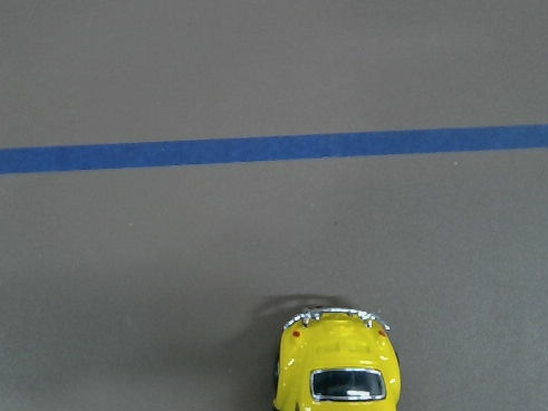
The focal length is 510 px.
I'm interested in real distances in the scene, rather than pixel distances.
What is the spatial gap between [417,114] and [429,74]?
18 mm

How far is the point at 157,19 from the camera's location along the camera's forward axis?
21.4 centimetres

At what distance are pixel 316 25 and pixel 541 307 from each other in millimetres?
153

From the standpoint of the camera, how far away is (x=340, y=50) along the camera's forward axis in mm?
218

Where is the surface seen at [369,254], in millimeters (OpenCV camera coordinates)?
(40, 20, 214)

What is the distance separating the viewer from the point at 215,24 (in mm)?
215

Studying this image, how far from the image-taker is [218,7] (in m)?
0.21

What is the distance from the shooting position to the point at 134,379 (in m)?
0.21

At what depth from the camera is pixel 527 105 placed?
0.22 meters

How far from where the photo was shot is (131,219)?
209 millimetres

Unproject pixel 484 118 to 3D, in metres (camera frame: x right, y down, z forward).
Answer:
(0.090, -0.037, 0.220)

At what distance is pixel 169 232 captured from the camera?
21.0cm

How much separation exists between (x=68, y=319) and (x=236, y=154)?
0.09 metres

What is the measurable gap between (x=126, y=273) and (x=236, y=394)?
0.218 ft

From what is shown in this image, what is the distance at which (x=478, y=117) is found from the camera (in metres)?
0.22

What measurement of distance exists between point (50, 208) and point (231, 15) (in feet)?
0.35

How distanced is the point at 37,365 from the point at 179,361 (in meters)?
0.06

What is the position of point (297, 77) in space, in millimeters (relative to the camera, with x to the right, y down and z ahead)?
(10, -53, 216)
